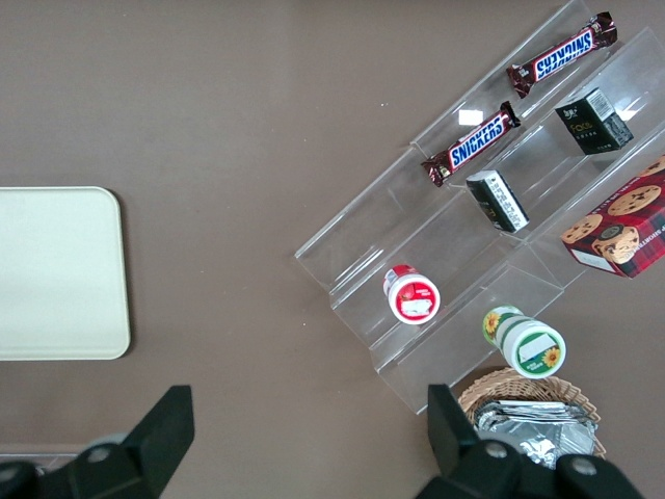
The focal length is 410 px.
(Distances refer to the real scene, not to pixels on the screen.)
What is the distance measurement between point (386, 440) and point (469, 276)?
0.964ft

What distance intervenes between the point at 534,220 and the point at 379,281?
23.1 centimetres

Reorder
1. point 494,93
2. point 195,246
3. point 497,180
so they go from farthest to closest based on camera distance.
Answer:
point 195,246 → point 494,93 → point 497,180

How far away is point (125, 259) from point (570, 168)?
660mm

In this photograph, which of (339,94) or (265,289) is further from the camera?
(265,289)

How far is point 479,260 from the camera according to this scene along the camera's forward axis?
608 millimetres

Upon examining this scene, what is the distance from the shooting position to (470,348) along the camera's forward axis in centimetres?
53.3

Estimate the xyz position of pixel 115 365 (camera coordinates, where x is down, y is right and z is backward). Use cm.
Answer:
(18.5, -34.7, -64.5)

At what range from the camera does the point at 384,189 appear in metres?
0.595

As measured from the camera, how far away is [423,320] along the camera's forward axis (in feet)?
1.351

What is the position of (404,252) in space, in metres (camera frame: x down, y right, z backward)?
(0.008, 0.096, -0.601)

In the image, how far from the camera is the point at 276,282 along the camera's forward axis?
620mm

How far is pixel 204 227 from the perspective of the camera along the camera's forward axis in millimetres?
610

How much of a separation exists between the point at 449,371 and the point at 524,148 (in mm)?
325

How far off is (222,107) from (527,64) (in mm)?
405

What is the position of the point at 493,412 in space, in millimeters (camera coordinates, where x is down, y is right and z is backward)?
(237, 220, -593)

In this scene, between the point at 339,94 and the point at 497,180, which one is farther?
the point at 339,94

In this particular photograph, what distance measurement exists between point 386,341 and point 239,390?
0.821ft

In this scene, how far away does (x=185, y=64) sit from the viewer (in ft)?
1.888

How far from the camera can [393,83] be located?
1.895 feet

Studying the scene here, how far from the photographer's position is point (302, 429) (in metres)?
0.658

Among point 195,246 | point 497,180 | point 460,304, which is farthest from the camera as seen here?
point 195,246

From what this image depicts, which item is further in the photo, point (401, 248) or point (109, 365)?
point (109, 365)
